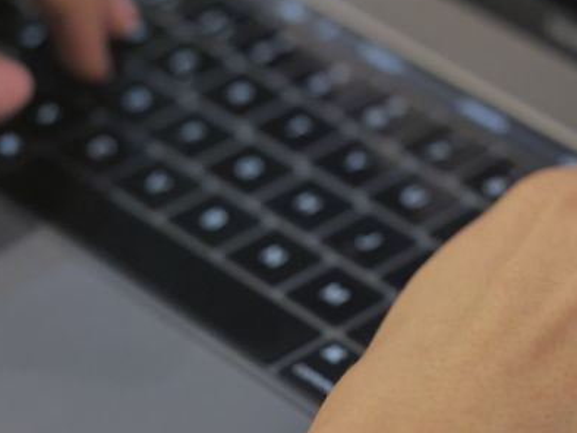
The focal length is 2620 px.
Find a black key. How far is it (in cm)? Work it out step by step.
Location: (163, 264)
Edges: (16, 173), (295, 348)
Size in pixels = √((295 - 16)² + (348 - 173)²) = 329 px
True size ≈ 7.8 cm
Distance from the camera = focal length · true size / size in pixels = 2620 · 7.8 / 329 = 62.1 cm
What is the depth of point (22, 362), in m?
0.598
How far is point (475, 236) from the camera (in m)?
0.592
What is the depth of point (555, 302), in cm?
57.0
